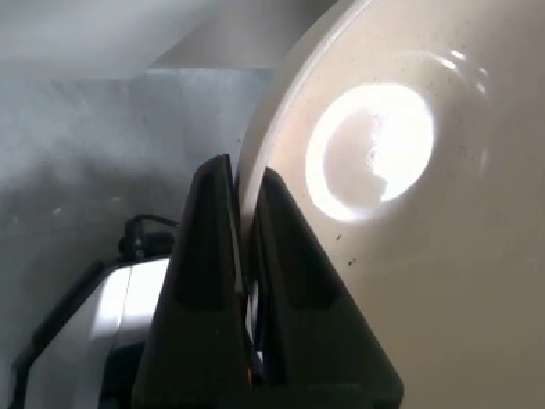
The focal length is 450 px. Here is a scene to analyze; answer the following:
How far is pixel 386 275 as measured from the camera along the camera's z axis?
0.17 m

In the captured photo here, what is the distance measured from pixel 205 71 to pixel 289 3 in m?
0.18

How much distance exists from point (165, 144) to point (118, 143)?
85 millimetres

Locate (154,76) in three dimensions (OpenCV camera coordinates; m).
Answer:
(-0.205, -0.222, 0.758)

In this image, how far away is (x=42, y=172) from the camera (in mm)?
661

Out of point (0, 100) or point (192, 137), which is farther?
point (192, 137)

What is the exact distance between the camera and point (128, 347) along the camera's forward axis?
20.66 inches

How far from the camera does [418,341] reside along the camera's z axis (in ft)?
0.54

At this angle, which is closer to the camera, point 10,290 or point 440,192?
point 440,192

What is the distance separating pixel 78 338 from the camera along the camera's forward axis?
0.49 meters

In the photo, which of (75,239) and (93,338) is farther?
(75,239)

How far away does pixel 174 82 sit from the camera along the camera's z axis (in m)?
0.78

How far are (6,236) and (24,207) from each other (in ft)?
0.17

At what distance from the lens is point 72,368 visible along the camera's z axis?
48.7 cm

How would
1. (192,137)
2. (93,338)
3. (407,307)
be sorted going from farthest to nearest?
1. (192,137)
2. (93,338)
3. (407,307)

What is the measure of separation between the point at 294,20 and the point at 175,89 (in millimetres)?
232

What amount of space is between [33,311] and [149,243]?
0.906ft

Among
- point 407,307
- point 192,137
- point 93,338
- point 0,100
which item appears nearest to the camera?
point 407,307

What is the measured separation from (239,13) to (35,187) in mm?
418

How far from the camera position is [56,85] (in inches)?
26.15

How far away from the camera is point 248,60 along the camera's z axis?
710 millimetres

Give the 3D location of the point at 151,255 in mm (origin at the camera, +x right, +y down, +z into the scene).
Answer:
(-150, 63, 545)

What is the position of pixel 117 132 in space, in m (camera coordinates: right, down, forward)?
(-0.261, -0.121, 0.726)
